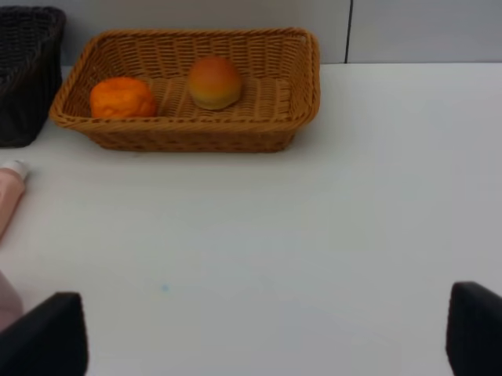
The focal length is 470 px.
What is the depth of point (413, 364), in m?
0.369
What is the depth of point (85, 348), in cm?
11.9
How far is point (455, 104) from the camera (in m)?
0.579
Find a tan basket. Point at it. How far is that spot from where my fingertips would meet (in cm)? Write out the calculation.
Where the fingertips would meet: pixel (268, 313), depth ≈ 12.0 cm
Tan basket: pixel (187, 135), depth ≈ 51.0 cm
Forward = object depth - fingertip depth = 51.0 - 12.0 = 39.0 cm
Right of the fingertips ≈ -7.2 cm
Down from the fingertips ≈ -9.2 cm
Total distance = sqrt(forward^2 + right^2 + down^2) = sqrt(39.0^2 + (-7.2)^2 + (-9.2)^2) = 40.7 cm
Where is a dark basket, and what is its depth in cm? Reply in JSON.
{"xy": [27, 70], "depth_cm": 52.3}
